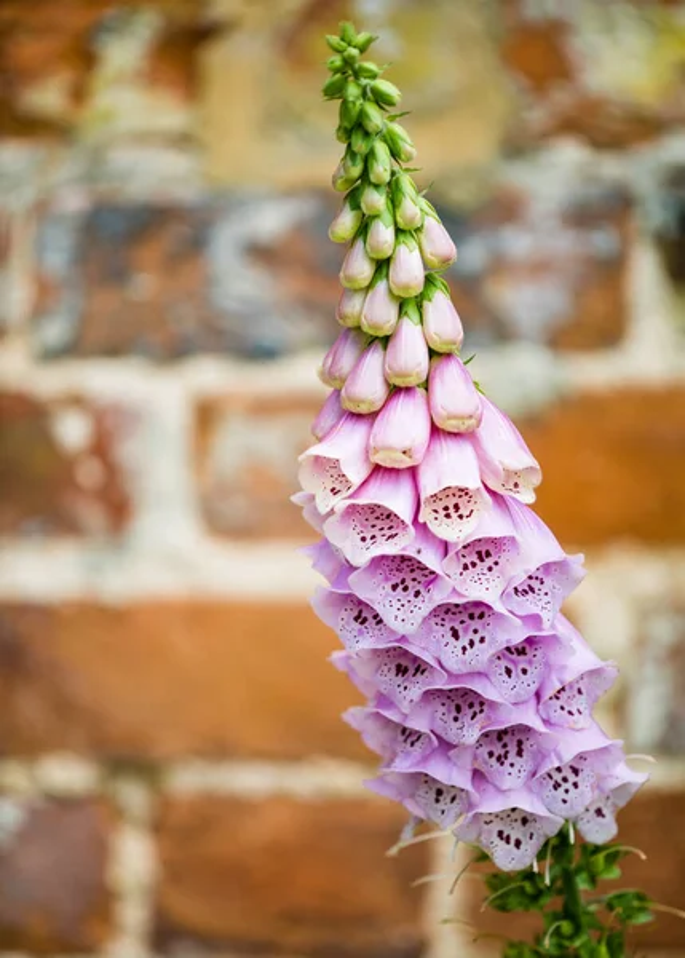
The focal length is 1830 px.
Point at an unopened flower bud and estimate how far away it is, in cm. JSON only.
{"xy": [407, 350], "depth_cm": 58.5}
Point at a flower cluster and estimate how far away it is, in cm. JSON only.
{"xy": [443, 537], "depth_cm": 58.7}
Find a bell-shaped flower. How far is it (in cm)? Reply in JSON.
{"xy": [451, 487], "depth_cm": 59.7}
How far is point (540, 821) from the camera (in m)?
0.581
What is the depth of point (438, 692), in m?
0.587
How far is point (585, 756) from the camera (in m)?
0.597
